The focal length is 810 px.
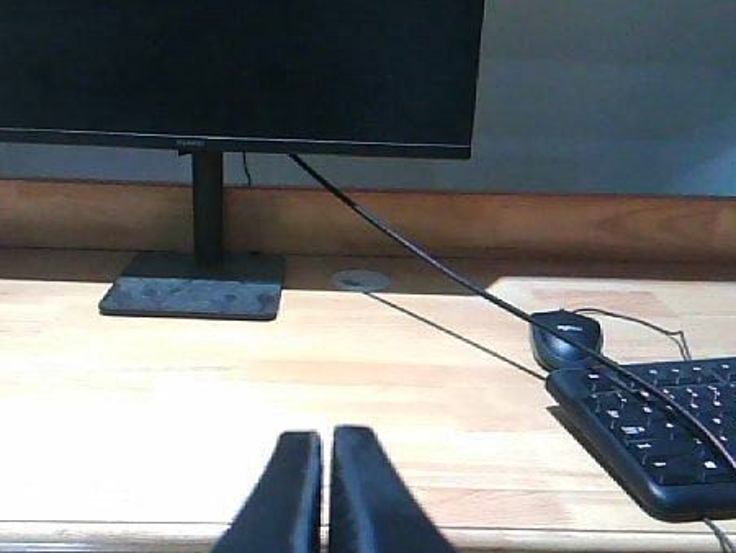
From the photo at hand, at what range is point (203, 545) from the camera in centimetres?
48.7

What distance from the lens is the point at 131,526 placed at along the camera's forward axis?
484 millimetres

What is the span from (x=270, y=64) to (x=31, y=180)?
329 mm

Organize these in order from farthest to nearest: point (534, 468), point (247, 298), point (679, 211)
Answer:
point (679, 211)
point (247, 298)
point (534, 468)

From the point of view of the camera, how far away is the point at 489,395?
0.660 meters

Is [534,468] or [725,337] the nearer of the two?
[534,468]

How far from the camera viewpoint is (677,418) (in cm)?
57.8

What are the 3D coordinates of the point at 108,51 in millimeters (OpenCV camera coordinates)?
(-242, -211, 751)

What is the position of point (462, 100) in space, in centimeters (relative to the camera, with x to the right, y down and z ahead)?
(9.0, -16.8, 78.2)

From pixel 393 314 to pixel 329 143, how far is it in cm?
18.0

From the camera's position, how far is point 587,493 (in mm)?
545

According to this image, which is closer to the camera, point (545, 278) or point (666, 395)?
point (666, 395)

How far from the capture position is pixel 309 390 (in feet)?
2.123

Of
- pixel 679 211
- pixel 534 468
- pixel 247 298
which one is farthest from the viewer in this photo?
pixel 679 211

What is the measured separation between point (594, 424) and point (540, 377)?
12.4 cm

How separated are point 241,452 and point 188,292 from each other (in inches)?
10.90

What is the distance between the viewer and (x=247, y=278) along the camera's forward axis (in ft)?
2.750

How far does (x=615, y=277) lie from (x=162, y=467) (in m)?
0.589

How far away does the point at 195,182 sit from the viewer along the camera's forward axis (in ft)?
2.806

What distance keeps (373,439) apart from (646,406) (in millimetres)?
525

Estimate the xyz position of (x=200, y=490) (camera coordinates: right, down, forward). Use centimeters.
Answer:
(-10.8, 13.8, 51.7)

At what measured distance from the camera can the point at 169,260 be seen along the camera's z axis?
34.35 inches
